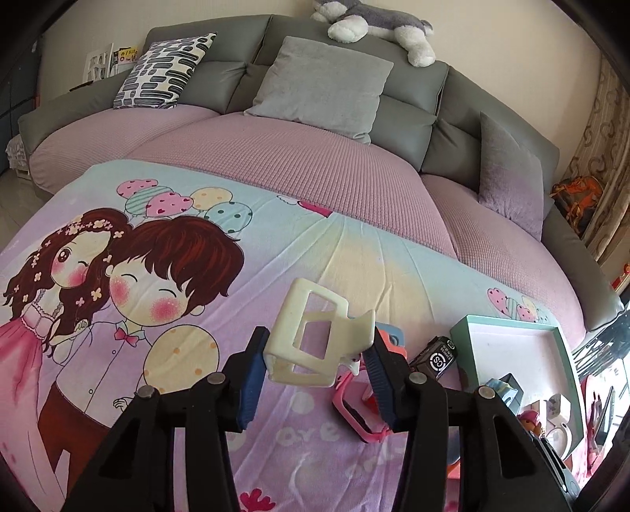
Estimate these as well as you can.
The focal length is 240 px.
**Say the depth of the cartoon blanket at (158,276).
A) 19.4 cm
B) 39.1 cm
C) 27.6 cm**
A

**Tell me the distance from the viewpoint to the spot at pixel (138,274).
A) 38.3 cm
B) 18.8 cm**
B

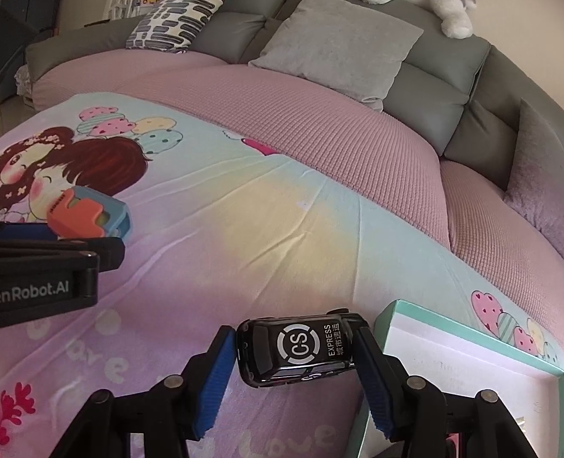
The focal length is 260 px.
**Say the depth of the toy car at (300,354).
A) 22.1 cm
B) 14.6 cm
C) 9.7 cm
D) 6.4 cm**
C

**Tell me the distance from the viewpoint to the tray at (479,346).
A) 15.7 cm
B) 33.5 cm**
A

